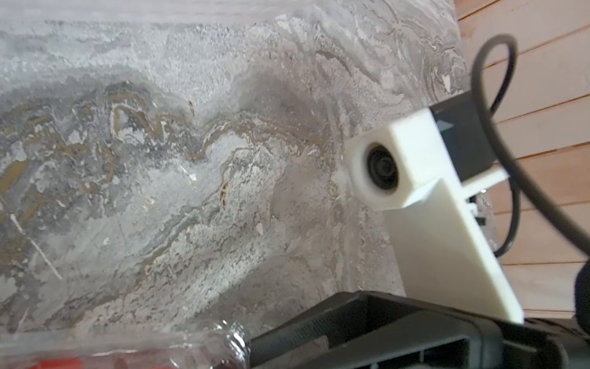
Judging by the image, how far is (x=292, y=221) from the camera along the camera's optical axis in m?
0.204

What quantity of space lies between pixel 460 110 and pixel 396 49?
0.201 m

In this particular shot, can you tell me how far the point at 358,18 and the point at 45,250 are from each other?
10.42 inches

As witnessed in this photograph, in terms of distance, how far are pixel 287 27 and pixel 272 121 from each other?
0.197 feet

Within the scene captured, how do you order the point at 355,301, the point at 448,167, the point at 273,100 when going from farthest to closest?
the point at 273,100 > the point at 355,301 > the point at 448,167

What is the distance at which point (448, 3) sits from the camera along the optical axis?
448 millimetres

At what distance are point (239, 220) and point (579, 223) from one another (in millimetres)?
500

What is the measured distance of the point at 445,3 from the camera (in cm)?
44.1

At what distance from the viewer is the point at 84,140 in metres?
0.124

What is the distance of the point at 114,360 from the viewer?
115 mm

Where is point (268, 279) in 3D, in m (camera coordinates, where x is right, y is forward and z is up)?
(-0.015, 0.183, -0.047)

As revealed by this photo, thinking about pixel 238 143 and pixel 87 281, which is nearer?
pixel 87 281

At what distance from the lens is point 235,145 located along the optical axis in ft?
0.597

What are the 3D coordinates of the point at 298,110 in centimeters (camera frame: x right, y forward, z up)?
(0.0, 22.5, 4.1)

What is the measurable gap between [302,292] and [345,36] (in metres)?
0.176

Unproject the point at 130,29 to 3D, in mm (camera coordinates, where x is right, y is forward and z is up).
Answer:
(-71, 149, 61)

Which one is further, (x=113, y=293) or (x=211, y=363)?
(x=211, y=363)

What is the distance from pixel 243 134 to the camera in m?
0.187

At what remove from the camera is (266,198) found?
0.630 ft

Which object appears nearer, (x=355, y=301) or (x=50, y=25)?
(x=50, y=25)

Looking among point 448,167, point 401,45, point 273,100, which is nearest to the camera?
point 448,167

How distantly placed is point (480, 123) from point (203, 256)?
4.82 inches

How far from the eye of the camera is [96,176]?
12.5 centimetres
